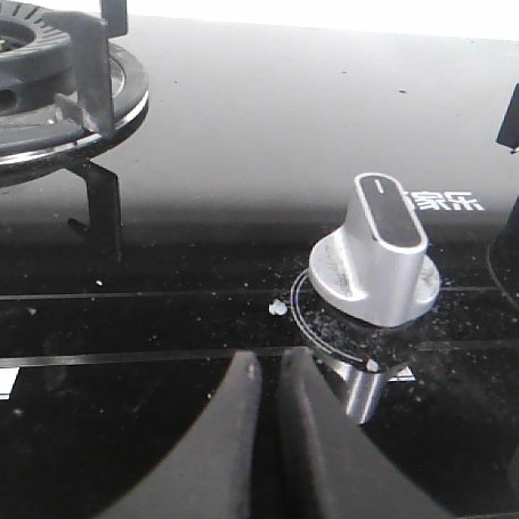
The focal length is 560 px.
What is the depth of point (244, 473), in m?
0.072
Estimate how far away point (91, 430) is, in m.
0.144
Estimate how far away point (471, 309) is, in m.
0.194
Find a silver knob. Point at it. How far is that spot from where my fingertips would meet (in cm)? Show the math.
Where the fingertips would meet: pixel (271, 392), depth: about 11.6 cm
Silver knob: pixel (372, 269), depth: about 16.1 cm
Forward = object depth - fingertip depth = 16.1 - 11.6 = 4.5 cm
Right of the fingertips: about 2.9 cm
Down from the fingertips: about -2.2 cm
Total distance = sqrt(forward^2 + right^2 + down^2) = sqrt(4.5^2 + 2.9^2 + (-2.2)^2) = 5.8 cm
